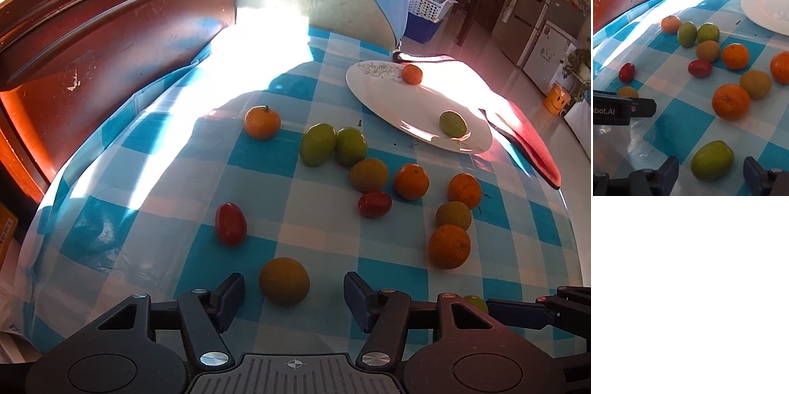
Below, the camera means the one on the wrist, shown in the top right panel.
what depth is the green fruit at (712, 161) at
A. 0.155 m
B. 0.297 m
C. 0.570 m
A. 0.155 m
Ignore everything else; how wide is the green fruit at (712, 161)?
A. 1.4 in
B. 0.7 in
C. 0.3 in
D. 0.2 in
A. 1.4 in
